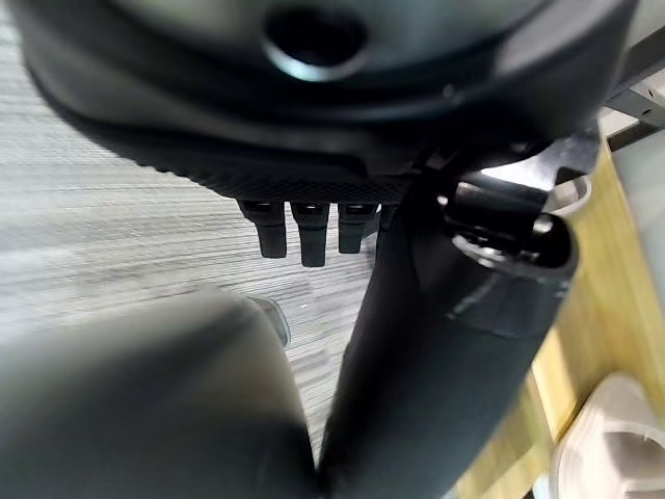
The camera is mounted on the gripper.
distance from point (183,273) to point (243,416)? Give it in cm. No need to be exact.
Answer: 43 centimetres.
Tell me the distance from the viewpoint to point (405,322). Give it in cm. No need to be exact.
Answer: 6 centimetres.
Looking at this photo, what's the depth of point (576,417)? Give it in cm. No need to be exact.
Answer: 36 centimetres.
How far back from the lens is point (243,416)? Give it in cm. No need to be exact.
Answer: 10 centimetres.
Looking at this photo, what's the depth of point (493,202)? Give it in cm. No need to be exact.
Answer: 6 centimetres.
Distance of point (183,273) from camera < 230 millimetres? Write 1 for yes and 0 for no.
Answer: 0
